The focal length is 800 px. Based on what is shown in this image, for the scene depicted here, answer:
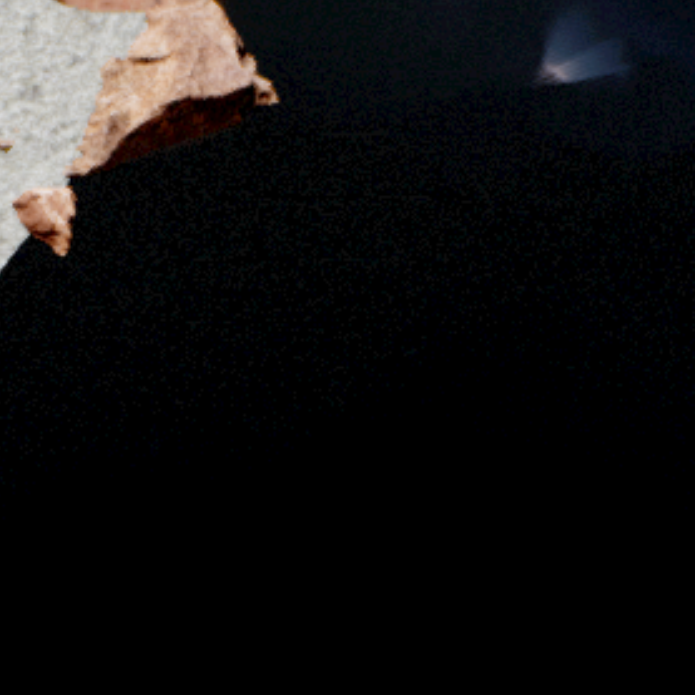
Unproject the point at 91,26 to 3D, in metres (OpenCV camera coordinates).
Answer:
(-3.38, -4.17, 9.93)

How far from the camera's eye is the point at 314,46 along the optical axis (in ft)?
34.3

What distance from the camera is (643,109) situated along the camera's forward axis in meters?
10.4

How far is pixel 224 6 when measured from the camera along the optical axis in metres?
10.7

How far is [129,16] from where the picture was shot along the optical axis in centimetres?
1024

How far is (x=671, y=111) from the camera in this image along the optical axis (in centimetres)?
1038

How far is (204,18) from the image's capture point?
10175 mm

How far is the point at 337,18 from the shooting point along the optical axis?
10772mm

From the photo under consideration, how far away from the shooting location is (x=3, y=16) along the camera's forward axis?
30.8 feet

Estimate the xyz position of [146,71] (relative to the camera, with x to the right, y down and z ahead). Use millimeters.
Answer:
(-2582, -3457, 9713)

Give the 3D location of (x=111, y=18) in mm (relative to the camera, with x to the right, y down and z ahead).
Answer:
(-3166, -4324, 10110)

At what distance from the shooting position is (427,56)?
10.5m
